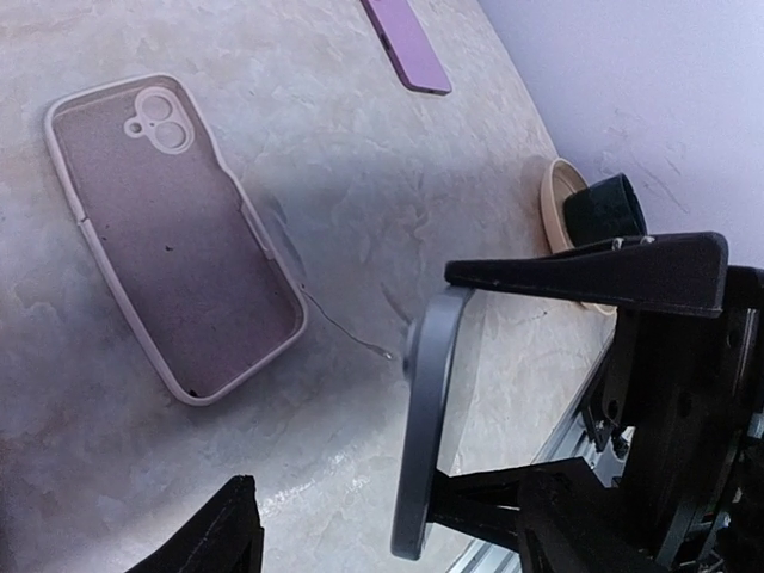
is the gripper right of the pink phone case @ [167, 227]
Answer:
yes
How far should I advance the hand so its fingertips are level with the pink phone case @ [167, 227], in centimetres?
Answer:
Roughly 10.4 centimetres.
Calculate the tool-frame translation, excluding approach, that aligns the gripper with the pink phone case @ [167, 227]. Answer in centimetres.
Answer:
Left 9.8 centimetres, up 3.6 centimetres.
